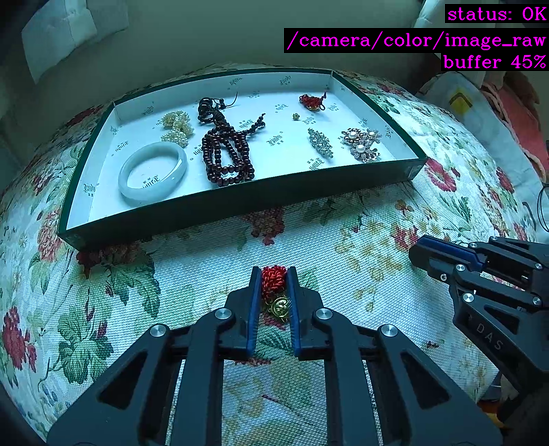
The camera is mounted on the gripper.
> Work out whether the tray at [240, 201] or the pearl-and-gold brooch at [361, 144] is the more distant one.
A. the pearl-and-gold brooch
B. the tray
A. the pearl-and-gold brooch
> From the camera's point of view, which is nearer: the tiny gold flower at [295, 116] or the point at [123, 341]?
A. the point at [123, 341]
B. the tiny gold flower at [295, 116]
A. the point at [123, 341]
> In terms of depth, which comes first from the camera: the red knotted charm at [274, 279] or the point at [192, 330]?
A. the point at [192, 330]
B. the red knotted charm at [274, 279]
A. the point at [192, 330]
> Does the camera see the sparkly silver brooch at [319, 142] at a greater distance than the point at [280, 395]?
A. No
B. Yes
B. Yes
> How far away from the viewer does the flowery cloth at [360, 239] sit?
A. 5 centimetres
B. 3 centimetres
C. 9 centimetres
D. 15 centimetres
D. 15 centimetres
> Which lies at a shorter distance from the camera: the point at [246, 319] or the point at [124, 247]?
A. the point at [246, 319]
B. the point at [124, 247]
A. the point at [246, 319]
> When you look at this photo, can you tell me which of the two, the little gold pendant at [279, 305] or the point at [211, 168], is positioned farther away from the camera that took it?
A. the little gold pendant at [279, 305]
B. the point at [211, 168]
B. the point at [211, 168]
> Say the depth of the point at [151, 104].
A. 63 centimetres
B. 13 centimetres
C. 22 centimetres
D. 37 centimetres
C. 22 centimetres
